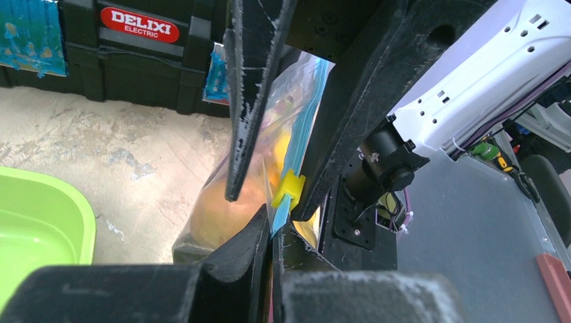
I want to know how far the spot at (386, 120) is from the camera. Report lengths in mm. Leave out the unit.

392

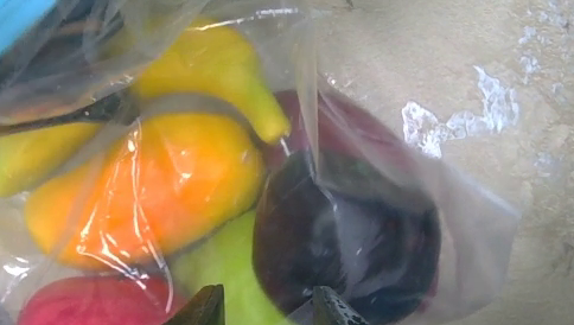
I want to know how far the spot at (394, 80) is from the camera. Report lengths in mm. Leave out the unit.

257

